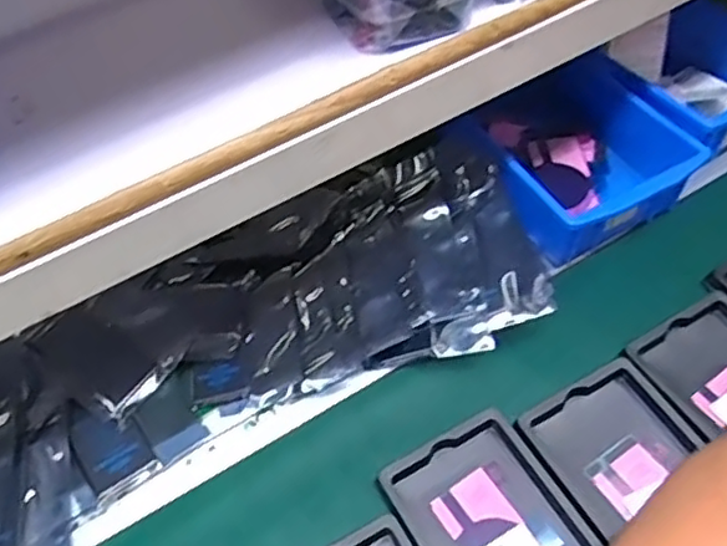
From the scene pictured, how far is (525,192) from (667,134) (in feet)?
0.43

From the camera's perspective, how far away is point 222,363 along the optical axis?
1.741 ft

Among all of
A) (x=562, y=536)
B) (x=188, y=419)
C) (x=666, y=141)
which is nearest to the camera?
(x=562, y=536)

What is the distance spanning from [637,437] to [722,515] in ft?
0.53

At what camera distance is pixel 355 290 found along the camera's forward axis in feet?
1.75

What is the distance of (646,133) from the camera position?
2.018ft

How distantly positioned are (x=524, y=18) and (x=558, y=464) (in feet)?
0.89

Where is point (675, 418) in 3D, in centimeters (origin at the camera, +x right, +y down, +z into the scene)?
(20.0, 9.3, 50.2)

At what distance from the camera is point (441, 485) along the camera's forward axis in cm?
48.3

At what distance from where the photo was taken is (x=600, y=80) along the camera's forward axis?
0.62 m

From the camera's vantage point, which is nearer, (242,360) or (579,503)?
(579,503)

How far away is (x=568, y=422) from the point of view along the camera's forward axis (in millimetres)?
506

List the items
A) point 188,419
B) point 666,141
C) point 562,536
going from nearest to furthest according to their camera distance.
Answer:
1. point 562,536
2. point 188,419
3. point 666,141

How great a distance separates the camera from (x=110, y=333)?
540 mm

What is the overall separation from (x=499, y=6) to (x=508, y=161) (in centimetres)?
17.0

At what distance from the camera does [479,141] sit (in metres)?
0.59

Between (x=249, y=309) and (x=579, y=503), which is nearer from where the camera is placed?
(x=579, y=503)

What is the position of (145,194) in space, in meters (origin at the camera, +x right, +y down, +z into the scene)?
(-0.102, -0.037, 0.340)

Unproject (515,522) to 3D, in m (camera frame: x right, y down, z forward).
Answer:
(0.091, 0.151, 0.469)

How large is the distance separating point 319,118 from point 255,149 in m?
0.04

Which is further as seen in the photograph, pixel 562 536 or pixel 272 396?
pixel 272 396

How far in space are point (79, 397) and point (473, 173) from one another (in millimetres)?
329

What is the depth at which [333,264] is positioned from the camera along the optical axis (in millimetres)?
546
